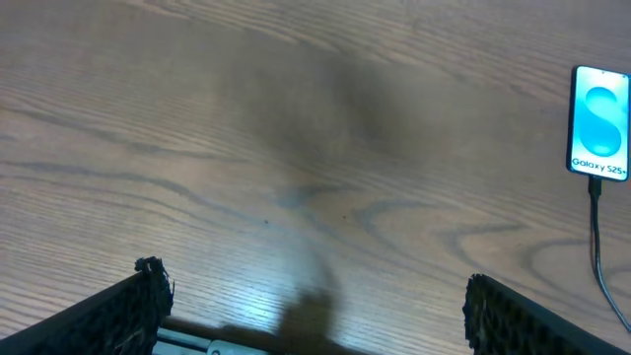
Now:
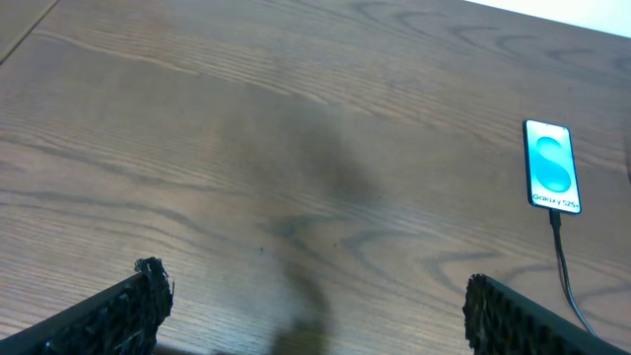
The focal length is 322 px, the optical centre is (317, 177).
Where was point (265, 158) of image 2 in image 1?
[268, 119]
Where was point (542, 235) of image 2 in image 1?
[577, 205]
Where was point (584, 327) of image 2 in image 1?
[608, 306]
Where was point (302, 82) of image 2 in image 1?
[309, 24]
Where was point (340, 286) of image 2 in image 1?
[349, 260]
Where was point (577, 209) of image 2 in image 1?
[623, 176]
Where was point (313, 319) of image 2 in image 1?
[320, 293]
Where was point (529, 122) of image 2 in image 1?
[581, 69]
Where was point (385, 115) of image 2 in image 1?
[407, 64]
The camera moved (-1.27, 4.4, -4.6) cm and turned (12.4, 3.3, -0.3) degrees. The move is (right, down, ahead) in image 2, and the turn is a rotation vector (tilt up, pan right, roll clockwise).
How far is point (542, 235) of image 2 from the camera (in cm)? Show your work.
Same point in image 1: (577, 205)
Lens distortion: small
Without the rotation = (577, 205) rotated by (-12.4, -3.3, 0.3) degrees = (558, 276)
Disparity in y = 276 − 235 = 41 px
Pixels from centre = 276 − 177 = 99 px
Depth = (focal length × move down − pixels from centre × move ahead) / disparity = (322 × 4.4 − 99 × (-4.6)) / 41 = (1416.8 − (-455.4)) / 41 = 1872.2 / 41 = 45.7 cm
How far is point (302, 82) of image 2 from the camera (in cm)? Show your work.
Same point in image 1: (309, 24)
Lens distortion: small
Without the rotation = (309, 24) rotated by (-12.4, -3.3, 0.3) degrees = (292, 102)
Disparity in y = 102 − 82 = 20 px
Pixels from centre = 102 − 177 = -75 px
Depth = (focal length × move down − pixels from centre × move ahead) / disparity = (322 × 4.4 − (-75) × (-4.6)) / 20 = (1416.8 − 345) / 20 = 1071.8 / 20 = 53.6 cm
